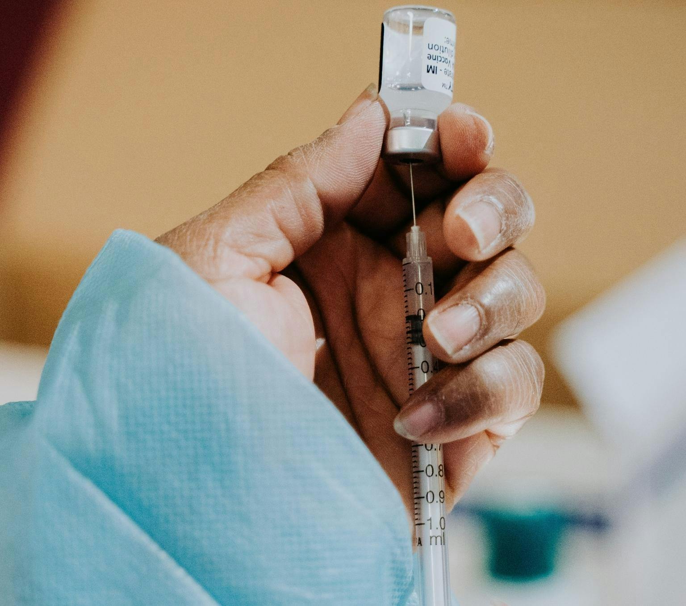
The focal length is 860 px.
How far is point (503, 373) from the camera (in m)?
0.193
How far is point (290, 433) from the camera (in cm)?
15.6
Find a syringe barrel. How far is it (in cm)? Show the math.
Position in the image: (422, 452)
Edges: (413, 229), (436, 605)
Apparent span = √((436 - 413)² + (605 - 229)²) = 377 px
Actual span ≈ 8.6 cm
Distance = focal length · actual span / apparent span = 860 · 8.6 / 377 = 19.6 cm
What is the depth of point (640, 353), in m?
0.276
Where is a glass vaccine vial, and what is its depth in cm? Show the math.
Position in the image: (416, 79)
Edges: (410, 162), (420, 7)
Apparent span = √((420 - 410)² + (162 - 7)²) = 155 px
Actual span ≈ 3.5 cm
Distance = focal length · actual span / apparent span = 860 · 3.5 / 155 = 19.4 cm
